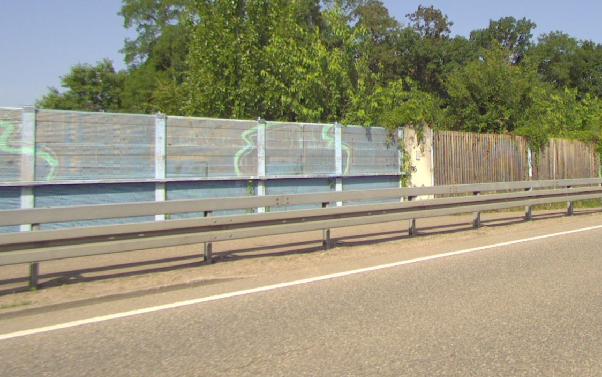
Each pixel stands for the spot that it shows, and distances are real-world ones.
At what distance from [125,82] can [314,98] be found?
2678 centimetres

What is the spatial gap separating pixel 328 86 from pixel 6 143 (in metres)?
7.26

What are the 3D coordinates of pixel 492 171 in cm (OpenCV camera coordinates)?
(562, -46, 1516)

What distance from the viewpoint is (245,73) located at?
13077 mm

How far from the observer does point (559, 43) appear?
55.0 m

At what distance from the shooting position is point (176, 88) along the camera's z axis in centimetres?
1416

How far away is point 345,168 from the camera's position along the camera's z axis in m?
11.9

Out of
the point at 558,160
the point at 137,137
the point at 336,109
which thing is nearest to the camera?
the point at 137,137

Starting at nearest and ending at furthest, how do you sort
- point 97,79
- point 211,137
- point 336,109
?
point 211,137 < point 336,109 < point 97,79

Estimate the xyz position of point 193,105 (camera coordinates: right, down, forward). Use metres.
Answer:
(-2.67, -2.01, 13.50)

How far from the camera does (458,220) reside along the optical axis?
11.6 metres

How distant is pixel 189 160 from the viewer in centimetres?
981

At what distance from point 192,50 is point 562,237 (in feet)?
32.0

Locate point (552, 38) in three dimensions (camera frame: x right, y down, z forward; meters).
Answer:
(26.95, -15.41, 53.85)

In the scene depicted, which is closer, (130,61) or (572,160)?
(572,160)

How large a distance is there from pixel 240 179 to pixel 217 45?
5.22 metres

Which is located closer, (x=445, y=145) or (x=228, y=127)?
(x=228, y=127)

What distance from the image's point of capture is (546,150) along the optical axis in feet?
55.6

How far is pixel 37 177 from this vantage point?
27.7 ft

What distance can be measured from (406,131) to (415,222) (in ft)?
9.03

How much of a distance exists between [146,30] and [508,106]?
93.5 ft

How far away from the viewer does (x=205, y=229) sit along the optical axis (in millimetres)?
6833
